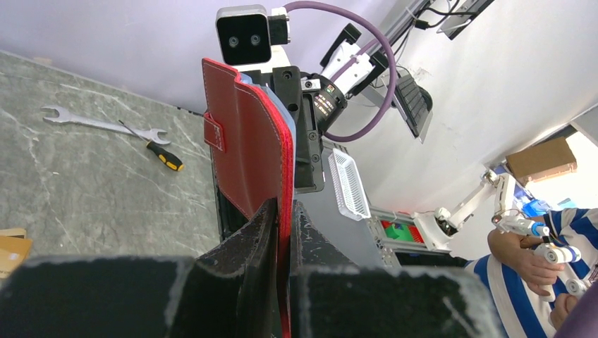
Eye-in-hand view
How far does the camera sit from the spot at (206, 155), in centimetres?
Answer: Roughly 72.5 cm.
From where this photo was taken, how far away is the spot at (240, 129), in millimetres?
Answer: Roughly 161 mm.
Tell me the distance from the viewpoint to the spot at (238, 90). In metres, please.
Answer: Roughly 0.151 m.
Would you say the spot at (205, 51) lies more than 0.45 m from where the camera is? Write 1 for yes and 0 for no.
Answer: 1
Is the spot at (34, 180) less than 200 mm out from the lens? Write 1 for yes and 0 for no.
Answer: 0
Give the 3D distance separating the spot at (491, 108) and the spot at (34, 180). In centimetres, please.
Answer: Roughly 185.4 cm.
